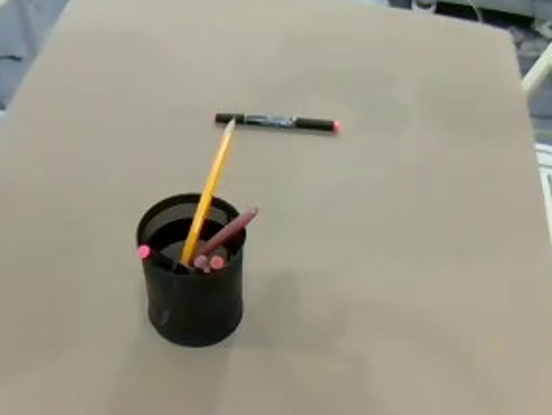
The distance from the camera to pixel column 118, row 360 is 21.9 inches.
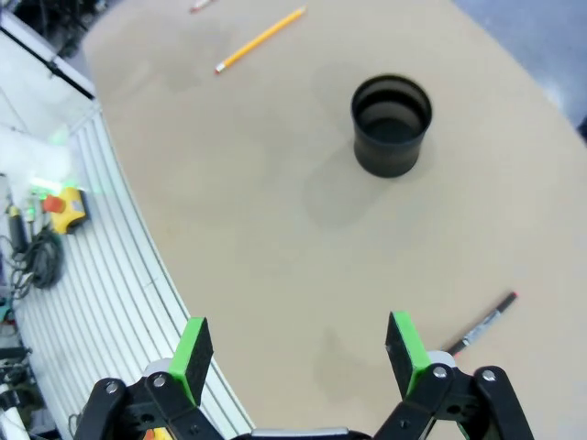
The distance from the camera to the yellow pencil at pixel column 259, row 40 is 18.5 inches.
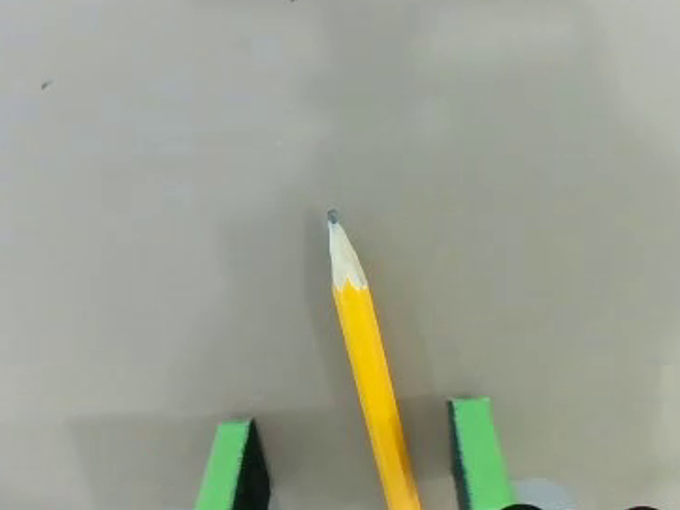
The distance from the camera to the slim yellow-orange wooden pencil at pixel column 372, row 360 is 5.8 inches.
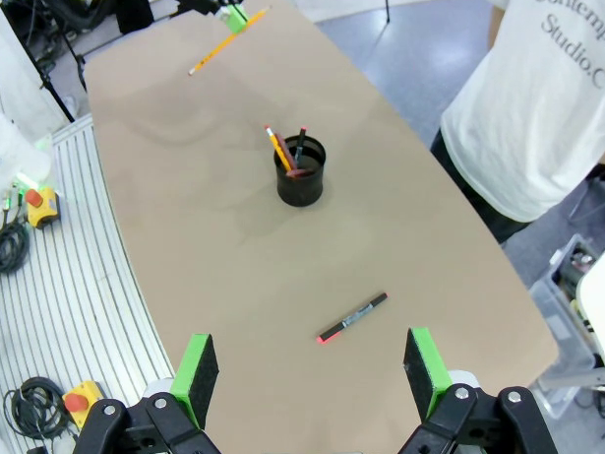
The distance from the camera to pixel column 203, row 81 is 29.7 inches.
